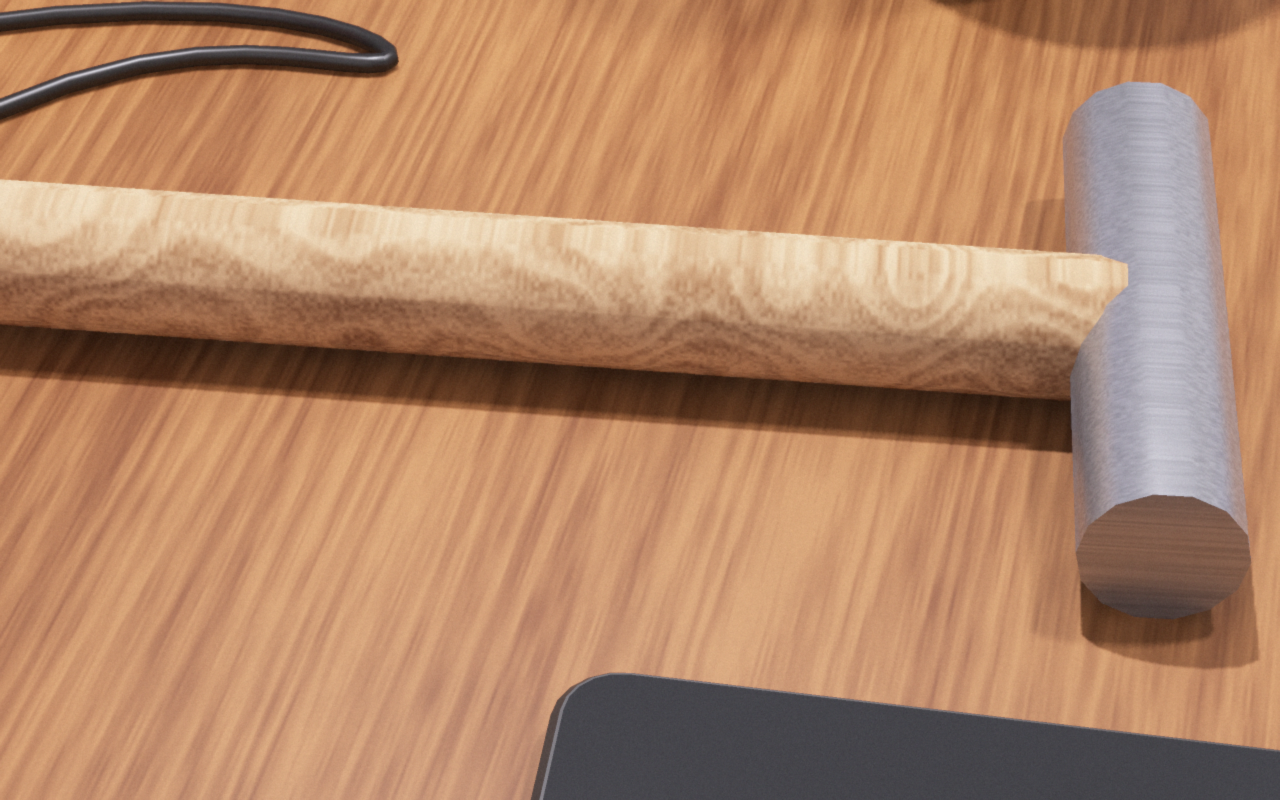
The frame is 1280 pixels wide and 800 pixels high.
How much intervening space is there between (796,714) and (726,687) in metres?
0.012

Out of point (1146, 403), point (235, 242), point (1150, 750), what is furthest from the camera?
point (235, 242)

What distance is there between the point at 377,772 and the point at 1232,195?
0.209 meters

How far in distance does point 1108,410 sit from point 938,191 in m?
0.093

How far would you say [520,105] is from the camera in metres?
0.566

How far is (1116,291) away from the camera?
0.486 metres

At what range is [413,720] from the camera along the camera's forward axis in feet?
1.459

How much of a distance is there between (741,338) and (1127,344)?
0.209 ft

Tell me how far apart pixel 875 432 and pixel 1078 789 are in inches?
3.55

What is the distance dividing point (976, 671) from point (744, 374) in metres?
0.072

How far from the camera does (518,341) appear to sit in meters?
0.494

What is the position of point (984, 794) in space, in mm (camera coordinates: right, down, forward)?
(50, 57, 424)

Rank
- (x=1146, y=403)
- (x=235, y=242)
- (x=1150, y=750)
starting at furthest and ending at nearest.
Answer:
(x=235, y=242) > (x=1146, y=403) > (x=1150, y=750)

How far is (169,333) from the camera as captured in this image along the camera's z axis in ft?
1.652

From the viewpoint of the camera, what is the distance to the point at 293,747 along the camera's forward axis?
44.0cm

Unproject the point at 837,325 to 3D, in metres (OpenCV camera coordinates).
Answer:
(0.033, -0.012, 0.487)

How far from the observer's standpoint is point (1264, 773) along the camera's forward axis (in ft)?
1.405

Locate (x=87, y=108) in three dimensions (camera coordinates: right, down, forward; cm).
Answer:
(-10.6, -5.6, 56.3)

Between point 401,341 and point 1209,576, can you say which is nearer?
point 1209,576

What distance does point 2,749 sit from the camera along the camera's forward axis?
43.9cm

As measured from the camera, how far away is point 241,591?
465mm
